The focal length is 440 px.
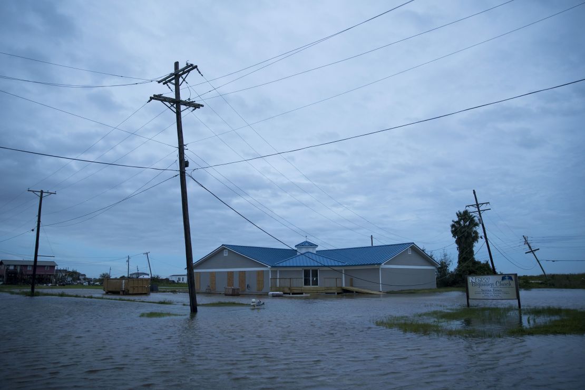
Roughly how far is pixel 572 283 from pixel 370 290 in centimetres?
2582

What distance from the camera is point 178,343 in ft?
38.4

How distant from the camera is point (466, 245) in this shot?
188 feet

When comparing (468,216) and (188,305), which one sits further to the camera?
(468,216)

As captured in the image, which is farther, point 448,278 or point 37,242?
point 448,278

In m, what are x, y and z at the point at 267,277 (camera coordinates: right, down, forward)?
(-2.70, 8.89, 47.44)

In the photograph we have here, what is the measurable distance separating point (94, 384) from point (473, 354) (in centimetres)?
752

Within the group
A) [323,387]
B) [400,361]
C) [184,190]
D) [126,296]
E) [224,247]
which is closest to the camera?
[323,387]

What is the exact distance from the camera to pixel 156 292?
173 ft

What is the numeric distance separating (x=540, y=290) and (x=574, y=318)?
114 feet

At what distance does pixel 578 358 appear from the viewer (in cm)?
888

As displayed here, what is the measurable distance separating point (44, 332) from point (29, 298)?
28199 mm

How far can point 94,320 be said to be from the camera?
709 inches

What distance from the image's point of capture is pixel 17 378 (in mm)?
7504

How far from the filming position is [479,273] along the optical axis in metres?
51.9

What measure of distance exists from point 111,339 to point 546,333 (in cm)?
1230

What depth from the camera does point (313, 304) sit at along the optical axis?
29.0 m

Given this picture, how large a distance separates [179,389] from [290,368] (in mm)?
2473

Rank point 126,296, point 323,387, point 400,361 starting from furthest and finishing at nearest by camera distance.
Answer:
point 126,296
point 400,361
point 323,387

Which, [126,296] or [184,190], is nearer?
[184,190]

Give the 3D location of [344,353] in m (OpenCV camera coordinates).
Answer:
(1.20, 3.66, 10.17)

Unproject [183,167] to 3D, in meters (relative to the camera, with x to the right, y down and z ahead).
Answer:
(-5.60, -1.39, 22.53)

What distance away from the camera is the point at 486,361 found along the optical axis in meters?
8.75
